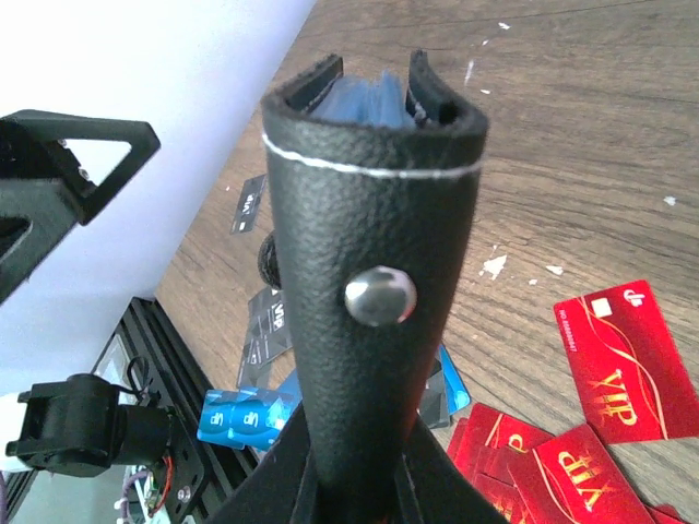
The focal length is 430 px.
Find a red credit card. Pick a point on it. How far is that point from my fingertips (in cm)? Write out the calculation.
Where the fingertips would meet: pixel (354, 415), depth ≈ 9.5 cm
Red credit card: pixel (637, 395), depth ≈ 23.0 cm
Forward = object depth − fingertip depth = 23.0 − 9.5 = 13.5 cm
Right of the fingertips ≈ 15.7 cm
Down from the fingertips ≈ 3.9 cm
Distance = √(forward² + right² + down²) = √(13.5² + 15.7² + 3.9²) = 21.1 cm
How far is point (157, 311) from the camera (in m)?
0.661
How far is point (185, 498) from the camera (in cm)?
43.4
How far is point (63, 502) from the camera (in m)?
0.627
